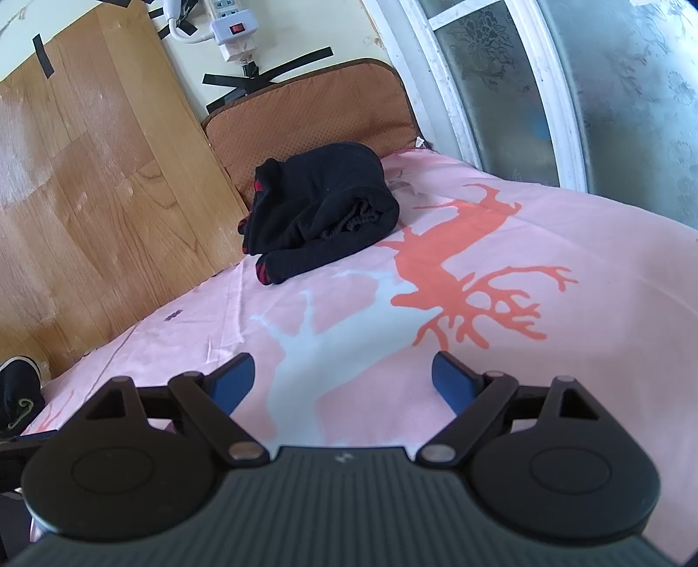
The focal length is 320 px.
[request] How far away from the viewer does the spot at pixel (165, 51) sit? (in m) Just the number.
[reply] 0.325
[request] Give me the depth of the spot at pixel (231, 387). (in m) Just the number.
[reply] 0.107
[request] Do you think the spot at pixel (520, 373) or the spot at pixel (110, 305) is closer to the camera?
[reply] spot at pixel (520, 373)
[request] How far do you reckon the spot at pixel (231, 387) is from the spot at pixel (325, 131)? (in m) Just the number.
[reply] 0.416
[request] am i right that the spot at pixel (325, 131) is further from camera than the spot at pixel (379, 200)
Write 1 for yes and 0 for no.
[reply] 1
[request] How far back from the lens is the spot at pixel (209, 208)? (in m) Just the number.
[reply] 0.417
